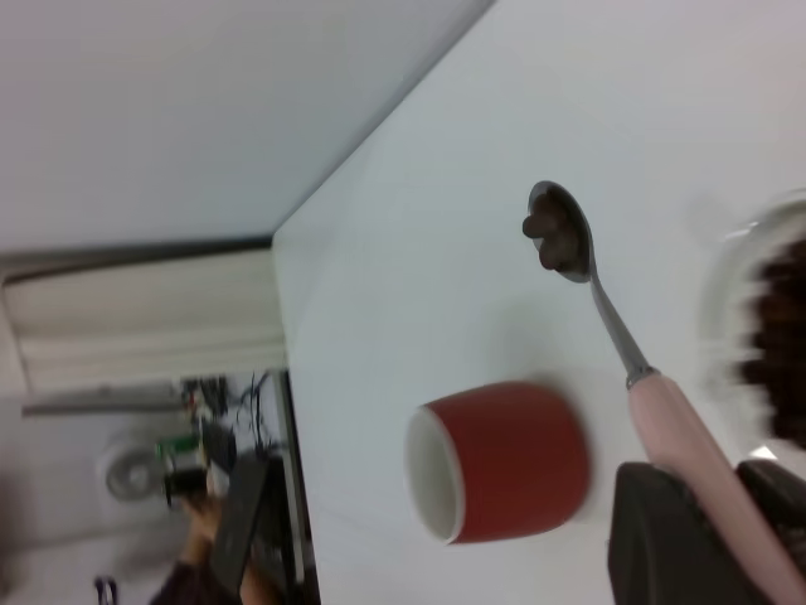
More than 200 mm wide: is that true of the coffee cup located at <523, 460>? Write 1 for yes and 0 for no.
0
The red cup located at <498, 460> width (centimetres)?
~10.8 cm
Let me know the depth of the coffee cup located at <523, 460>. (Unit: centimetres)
~41.9 cm
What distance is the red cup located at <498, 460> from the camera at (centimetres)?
~41.3 cm
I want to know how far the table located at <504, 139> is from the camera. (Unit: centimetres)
~48.1 cm
